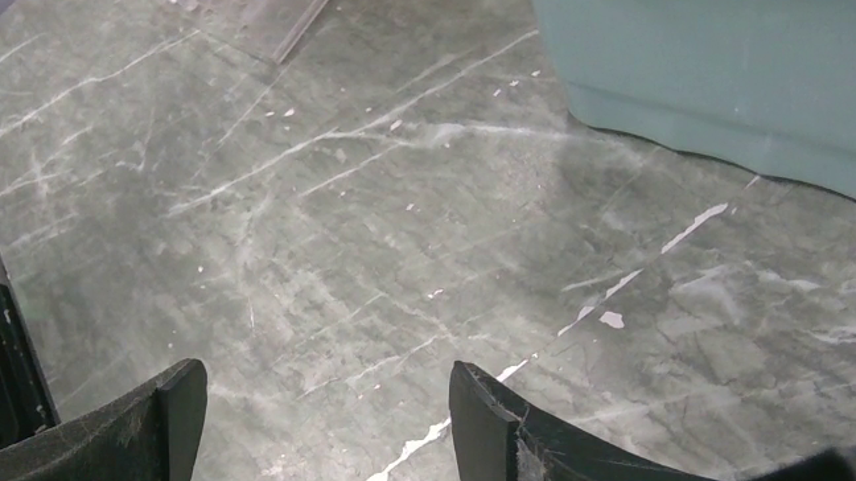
To be level with the teal bin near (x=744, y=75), the gripper must still advance 8 centimeters.
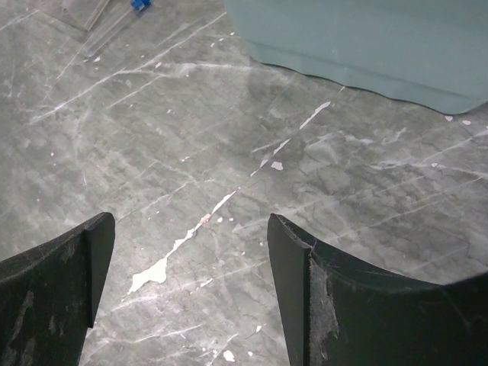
To be level with the teal bin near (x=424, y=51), the gripper must still advance 8 centimeters.
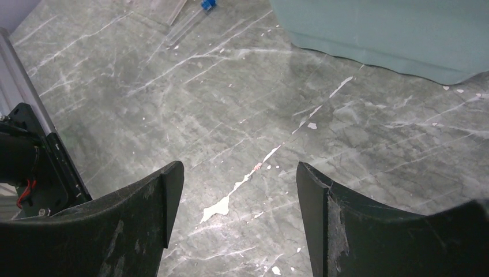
To be level with the teal bin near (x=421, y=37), the gripper must still advance 8 centimeters.
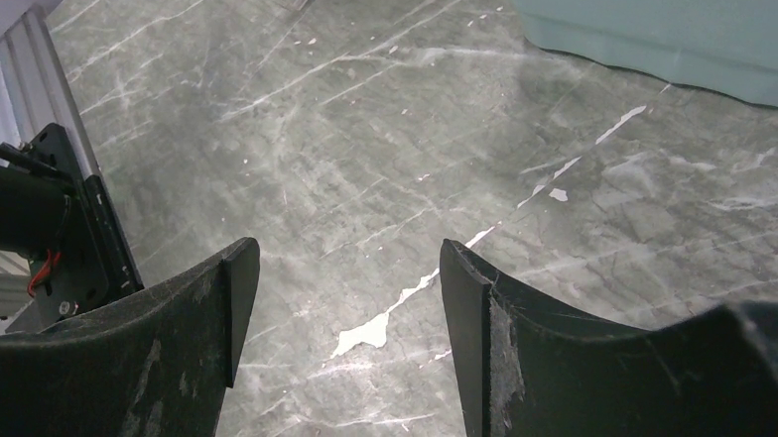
To be level with the teal bin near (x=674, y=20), the gripper must still advance 9 centimeters.
